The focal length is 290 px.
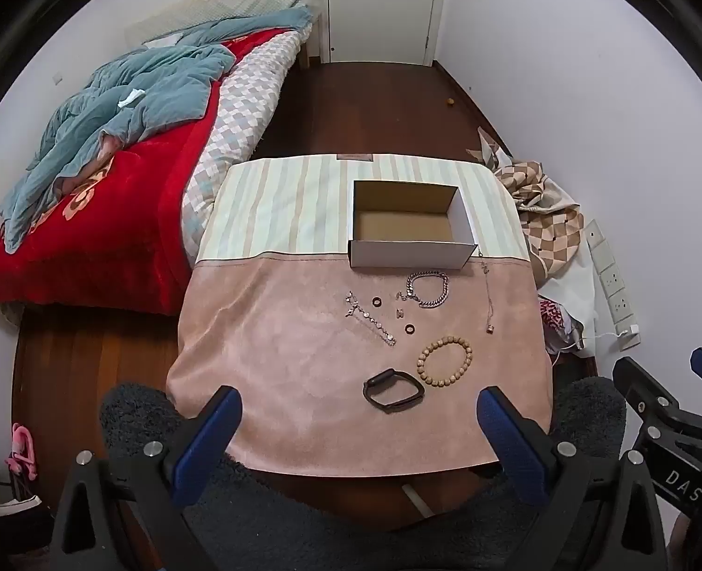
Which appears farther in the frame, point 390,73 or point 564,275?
point 390,73

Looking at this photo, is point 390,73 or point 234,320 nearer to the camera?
point 234,320

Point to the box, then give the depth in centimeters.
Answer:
(411, 229), 46.7 centimeters

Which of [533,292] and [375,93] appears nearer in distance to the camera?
[533,292]

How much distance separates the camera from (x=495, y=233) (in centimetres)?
46.9

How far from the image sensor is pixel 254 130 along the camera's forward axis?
645 millimetres

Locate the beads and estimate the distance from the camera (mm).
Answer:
[445,360], 369 mm

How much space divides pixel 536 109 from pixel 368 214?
1.094m

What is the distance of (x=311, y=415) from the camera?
0.334 meters

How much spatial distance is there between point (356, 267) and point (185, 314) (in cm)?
28.2

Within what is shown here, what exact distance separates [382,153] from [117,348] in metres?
1.419

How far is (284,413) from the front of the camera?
33.5cm

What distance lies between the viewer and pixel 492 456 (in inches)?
11.91

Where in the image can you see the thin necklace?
(488, 295)

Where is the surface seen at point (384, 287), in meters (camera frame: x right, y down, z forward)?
(0.049, 0.002, 0.420)

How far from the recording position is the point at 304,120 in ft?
4.538

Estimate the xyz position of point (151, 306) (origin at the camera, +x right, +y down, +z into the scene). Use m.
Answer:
(-0.528, 0.047, 0.622)

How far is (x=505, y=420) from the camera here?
0.265 feet

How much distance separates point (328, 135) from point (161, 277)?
110.9 cm

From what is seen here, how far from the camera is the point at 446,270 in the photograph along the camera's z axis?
1.424ft
